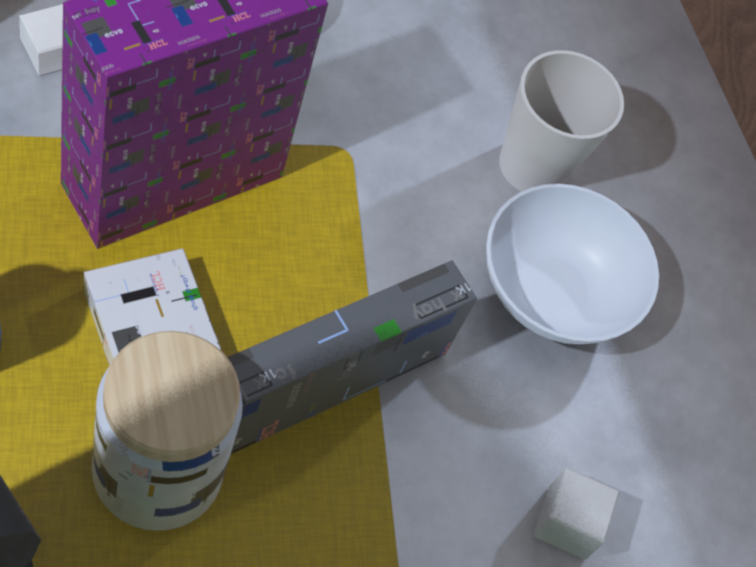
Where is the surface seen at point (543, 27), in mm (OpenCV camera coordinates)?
(145, -224, 1207)

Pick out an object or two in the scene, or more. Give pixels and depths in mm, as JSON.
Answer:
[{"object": "bowl", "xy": [571, 264], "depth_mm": 1089}, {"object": "cup", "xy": [565, 107], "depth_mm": 1108}]

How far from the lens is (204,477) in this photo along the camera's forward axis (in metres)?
0.852

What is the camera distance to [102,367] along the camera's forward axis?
0.969 metres

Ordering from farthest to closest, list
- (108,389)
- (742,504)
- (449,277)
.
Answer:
1. (742,504)
2. (449,277)
3. (108,389)

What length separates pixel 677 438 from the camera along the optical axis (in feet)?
3.404

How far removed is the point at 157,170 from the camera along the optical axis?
3.151ft

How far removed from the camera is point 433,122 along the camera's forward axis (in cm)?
113.3

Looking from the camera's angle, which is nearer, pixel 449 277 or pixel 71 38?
pixel 71 38

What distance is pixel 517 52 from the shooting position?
3.896 feet

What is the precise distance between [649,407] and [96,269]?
42.4 centimetres

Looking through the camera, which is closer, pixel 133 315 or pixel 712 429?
pixel 133 315

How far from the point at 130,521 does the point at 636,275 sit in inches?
16.85

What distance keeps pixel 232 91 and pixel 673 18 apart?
497 mm

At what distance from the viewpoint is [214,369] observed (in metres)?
0.837

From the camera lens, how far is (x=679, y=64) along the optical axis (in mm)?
1219

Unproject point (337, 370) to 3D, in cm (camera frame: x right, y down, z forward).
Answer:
(-2.7, 5.8, 92.2)

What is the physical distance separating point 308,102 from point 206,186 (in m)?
0.141
